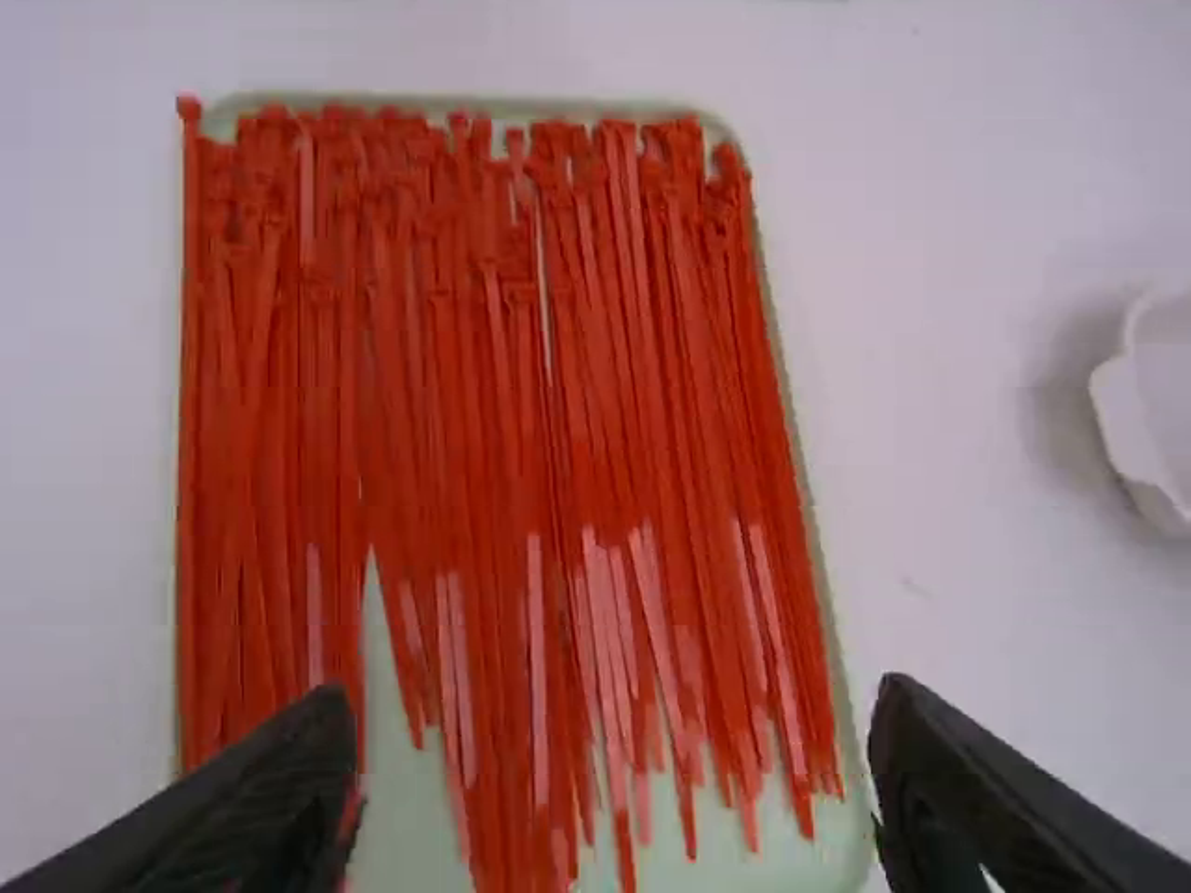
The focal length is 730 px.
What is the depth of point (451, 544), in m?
0.300
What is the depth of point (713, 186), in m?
0.371
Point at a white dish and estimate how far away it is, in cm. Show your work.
Location: (1145, 428)
Edges: (1138, 298), (1138, 510)
Size in the image = 510 - 298 = 212 px
True size ≈ 10.6 cm
Distance = focal length · true size / size in the image = 730 · 10.6 / 212 = 36.5 cm
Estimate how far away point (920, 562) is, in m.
0.344
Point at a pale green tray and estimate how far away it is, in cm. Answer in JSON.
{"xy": [819, 847], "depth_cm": 29.8}
